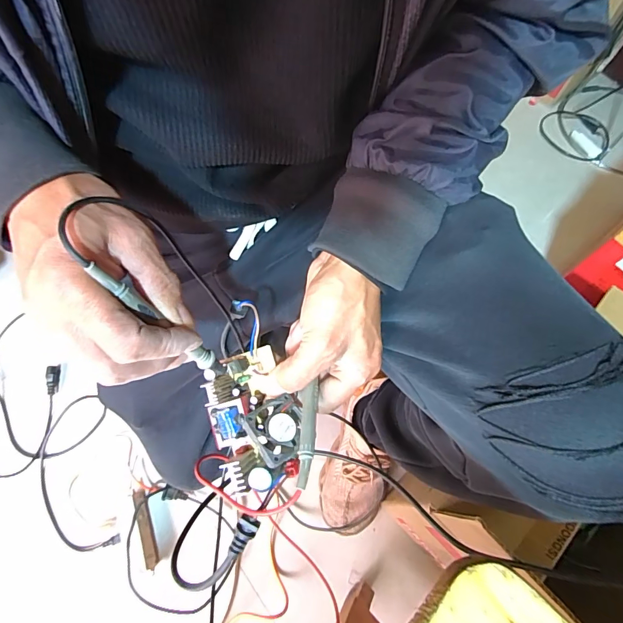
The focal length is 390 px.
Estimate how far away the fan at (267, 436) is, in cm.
27.9
